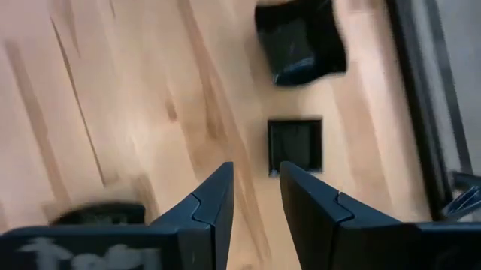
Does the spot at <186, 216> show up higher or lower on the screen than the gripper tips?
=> In the image, the spot at <186, 216> appears lower than the gripper tips.
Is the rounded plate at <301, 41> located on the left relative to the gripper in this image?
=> Nope
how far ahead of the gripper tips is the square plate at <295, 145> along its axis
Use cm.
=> About 14.7 cm along the axis.
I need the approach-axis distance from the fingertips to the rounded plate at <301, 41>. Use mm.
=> It's 192 mm.
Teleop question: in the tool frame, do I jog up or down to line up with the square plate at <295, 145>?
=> Move the gripper down.
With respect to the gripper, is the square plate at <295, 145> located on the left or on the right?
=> Right, that's it.
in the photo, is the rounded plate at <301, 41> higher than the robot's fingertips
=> Yep.
